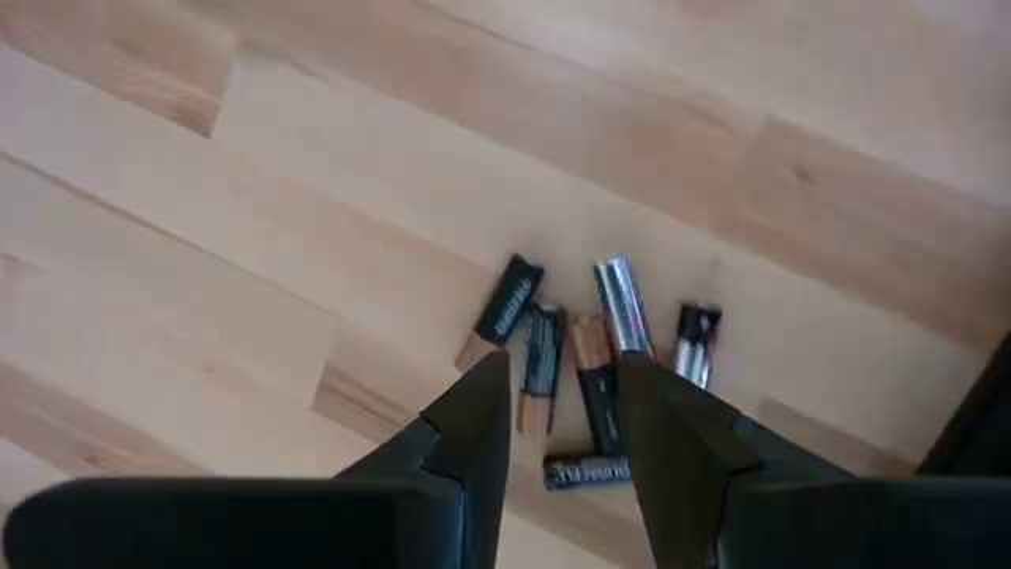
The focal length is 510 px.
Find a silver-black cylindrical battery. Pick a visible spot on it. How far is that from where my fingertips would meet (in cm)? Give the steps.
Where the fingertips would meet: at (560, 376), depth ≈ 10.9 cm
Silver-black cylindrical battery: at (616, 277), depth ≈ 17.6 cm
Forward = object depth − fingertip depth = 17.6 − 10.9 = 6.7 cm
Right of the fingertips ≈ 2.6 cm
Down from the fingertips ≈ -2.3 cm
Distance = √(forward² + right² + down²) = √(6.7² + 2.6² + (-2.3)²) = 7.5 cm
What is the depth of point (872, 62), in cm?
16.3
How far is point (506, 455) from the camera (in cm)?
9.3
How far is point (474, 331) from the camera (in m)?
0.191
